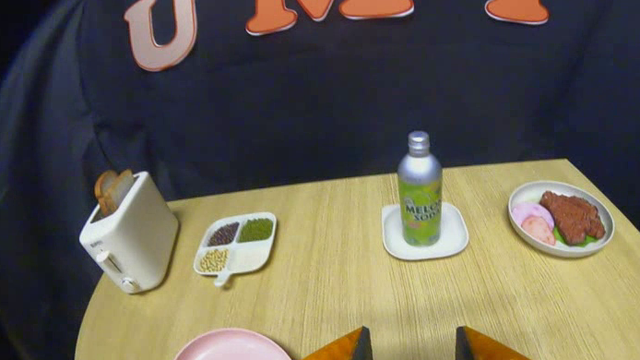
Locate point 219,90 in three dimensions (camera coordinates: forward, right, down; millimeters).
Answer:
(696, -262, -253)

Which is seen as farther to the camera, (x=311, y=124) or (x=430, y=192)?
(x=311, y=124)

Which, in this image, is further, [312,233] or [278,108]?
[278,108]

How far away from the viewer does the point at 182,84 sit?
2.305 ft

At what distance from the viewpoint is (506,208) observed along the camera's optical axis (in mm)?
462

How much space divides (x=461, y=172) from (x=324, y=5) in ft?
1.67

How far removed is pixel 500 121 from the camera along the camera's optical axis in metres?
0.59

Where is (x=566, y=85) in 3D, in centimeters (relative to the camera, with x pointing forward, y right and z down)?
(49.0, 53.0, -27.7)

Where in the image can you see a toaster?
[129,241]

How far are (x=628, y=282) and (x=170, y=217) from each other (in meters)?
0.87

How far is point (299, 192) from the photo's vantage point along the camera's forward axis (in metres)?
0.68

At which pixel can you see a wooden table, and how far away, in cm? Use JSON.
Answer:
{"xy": [388, 291], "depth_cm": 38.4}

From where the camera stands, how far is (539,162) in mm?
574

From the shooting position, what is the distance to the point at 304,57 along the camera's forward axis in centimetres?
61.1

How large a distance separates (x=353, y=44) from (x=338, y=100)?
0.15 metres

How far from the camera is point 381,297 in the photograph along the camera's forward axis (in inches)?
14.90

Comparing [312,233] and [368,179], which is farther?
[368,179]

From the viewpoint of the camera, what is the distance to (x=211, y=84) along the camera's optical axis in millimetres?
690

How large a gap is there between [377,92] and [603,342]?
0.66 m
